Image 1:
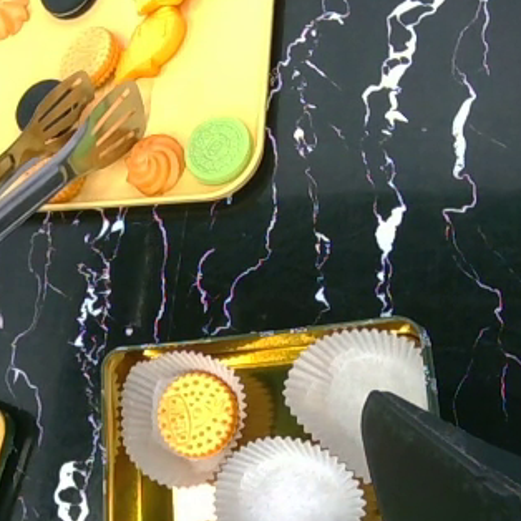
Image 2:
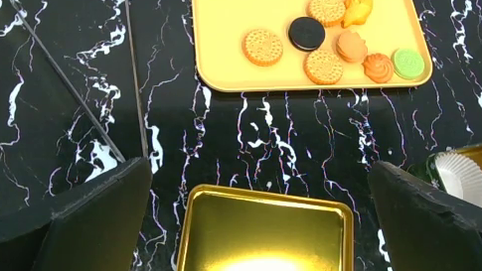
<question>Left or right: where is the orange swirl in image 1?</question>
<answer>Left</answer>
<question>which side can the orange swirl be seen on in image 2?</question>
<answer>Right</answer>
